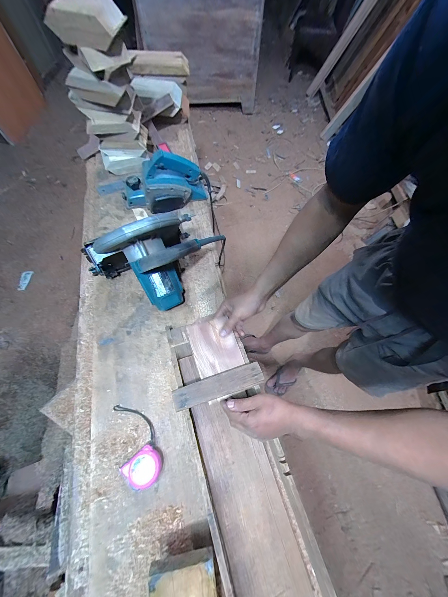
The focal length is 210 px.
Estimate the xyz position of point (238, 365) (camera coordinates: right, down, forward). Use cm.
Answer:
(3.3, 15.2, 48.1)

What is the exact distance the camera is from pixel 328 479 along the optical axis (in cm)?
99.0

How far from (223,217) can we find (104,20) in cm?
111.5

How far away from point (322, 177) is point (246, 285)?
4.969ft

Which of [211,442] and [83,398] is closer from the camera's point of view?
[211,442]

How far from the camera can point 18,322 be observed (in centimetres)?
134.0

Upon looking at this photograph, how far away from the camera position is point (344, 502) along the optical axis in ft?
3.172

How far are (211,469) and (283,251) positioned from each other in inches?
18.39

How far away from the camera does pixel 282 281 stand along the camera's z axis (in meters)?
0.483

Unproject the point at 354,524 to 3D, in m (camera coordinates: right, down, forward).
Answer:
(0.576, 1.000, 0.941)

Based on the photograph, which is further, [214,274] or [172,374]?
[214,274]

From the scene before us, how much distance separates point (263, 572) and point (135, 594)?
24.5 cm

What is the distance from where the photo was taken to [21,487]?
2.462ft

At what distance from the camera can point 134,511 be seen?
438 millimetres

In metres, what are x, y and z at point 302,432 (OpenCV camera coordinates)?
(0.139, 0.239, 0.379)

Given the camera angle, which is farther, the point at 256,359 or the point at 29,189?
the point at 29,189

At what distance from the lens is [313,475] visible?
3.285ft

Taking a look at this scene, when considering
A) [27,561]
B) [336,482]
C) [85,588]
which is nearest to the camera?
[85,588]

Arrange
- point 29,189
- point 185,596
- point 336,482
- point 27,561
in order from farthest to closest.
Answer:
1. point 29,189
2. point 336,482
3. point 27,561
4. point 185,596

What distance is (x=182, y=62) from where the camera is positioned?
88.5 centimetres

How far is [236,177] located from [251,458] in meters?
2.038

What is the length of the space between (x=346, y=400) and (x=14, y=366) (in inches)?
74.84

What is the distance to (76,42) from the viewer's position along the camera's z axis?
522 mm
